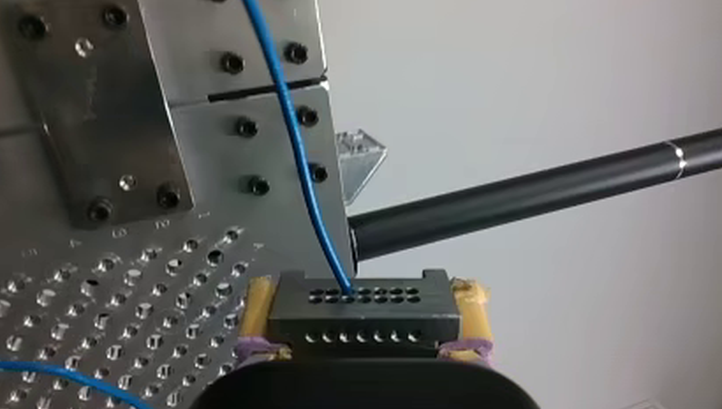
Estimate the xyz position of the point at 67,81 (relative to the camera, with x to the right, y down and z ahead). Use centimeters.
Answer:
(-12.1, -5.1, 22.2)

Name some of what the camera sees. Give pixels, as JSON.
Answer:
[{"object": "thin blue cable", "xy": [296, 143]}]

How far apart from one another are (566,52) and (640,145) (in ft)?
0.992

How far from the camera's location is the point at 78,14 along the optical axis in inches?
8.47

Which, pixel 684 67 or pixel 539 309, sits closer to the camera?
pixel 684 67

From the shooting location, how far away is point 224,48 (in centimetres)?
24.1

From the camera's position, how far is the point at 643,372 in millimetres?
1480

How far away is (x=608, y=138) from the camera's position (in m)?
1.124

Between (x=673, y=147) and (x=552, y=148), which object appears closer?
(x=673, y=147)

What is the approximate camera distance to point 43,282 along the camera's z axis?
25.0cm

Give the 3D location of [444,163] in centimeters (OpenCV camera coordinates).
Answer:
(16.0, -7.9, 101.9)

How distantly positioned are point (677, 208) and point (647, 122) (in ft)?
0.981

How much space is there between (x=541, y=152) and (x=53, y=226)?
0.977 meters

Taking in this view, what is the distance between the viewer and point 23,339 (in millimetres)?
257

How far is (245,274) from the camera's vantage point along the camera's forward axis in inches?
11.04

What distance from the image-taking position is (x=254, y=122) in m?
0.253

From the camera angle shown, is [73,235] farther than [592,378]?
No

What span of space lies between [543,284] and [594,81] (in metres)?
0.475
